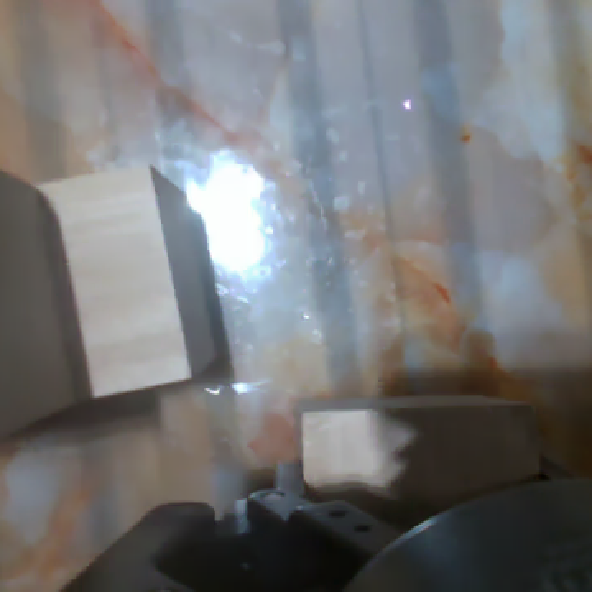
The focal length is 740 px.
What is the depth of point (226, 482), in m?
0.258
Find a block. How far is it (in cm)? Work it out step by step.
Position in the image: (421, 453)
Edge pixels: (304, 462), (538, 452)
Span in pixels = sqrt((538 - 304)**2 + (462 - 452)**2) = 234 px
Real span ~ 5.8 cm
Depth = focal length * real span / span in pixels = 740 * 5.8 / 234 = 18.3 cm
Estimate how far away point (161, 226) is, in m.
0.199
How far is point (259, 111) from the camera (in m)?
0.254
